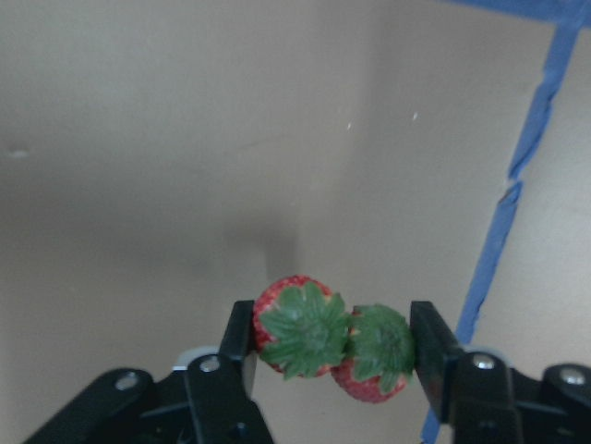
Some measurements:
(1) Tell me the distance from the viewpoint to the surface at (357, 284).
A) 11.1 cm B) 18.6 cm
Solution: B)
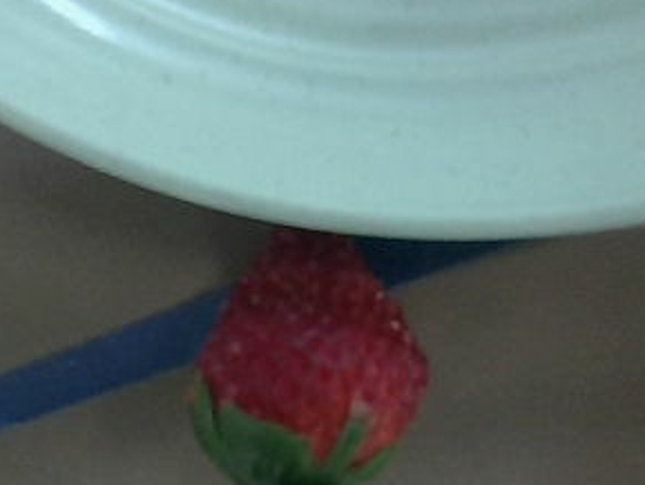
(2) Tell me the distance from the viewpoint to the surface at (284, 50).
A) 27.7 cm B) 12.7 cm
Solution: B)
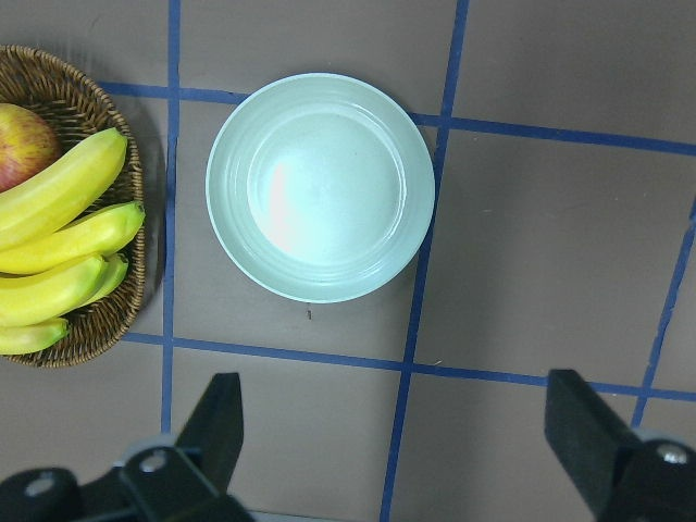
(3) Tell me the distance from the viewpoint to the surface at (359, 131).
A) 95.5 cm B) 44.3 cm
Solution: B)
